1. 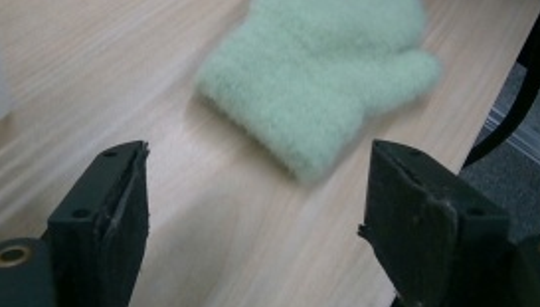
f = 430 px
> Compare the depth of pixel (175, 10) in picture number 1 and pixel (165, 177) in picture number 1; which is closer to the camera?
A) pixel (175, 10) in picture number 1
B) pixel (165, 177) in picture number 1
B)
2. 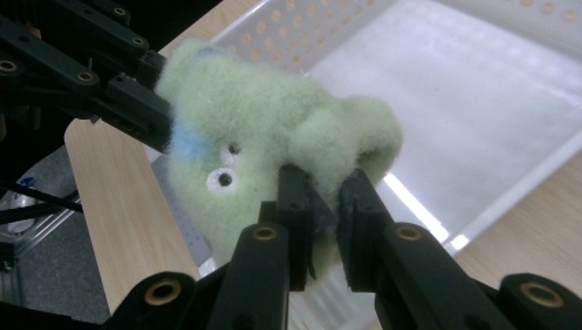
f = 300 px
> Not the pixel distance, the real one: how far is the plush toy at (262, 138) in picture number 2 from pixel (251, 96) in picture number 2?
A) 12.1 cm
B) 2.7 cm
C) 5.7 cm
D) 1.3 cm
D)
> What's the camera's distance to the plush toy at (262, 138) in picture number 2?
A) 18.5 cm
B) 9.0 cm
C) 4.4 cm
B)
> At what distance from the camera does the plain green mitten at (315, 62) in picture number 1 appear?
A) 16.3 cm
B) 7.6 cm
A)
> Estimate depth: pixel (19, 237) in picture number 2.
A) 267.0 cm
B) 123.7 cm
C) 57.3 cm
B)
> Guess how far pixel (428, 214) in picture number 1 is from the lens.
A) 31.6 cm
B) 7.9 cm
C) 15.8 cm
B)
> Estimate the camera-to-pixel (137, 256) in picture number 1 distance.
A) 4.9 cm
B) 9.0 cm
B)
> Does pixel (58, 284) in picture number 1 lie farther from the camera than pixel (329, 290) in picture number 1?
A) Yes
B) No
B)
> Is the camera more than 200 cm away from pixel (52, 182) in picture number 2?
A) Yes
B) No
B)
